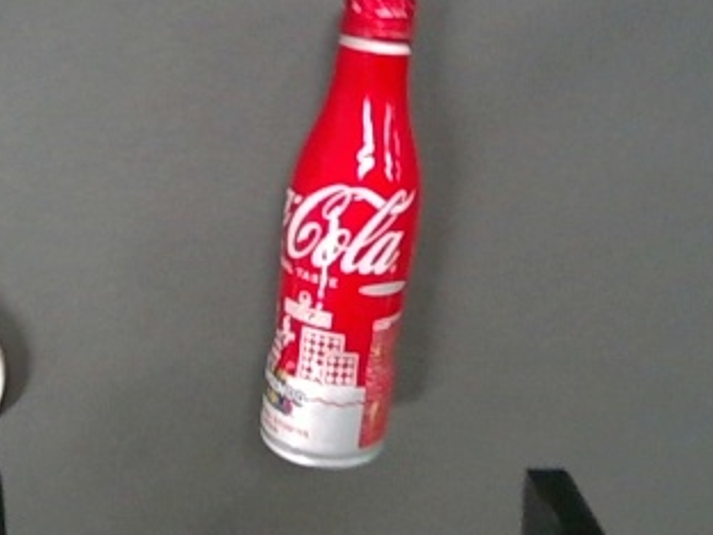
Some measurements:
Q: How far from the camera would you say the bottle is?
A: 32.1 cm.
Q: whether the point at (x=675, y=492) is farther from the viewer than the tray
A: This photo doesn't show any tray.
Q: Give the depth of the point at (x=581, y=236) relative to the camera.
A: 38.2 cm.
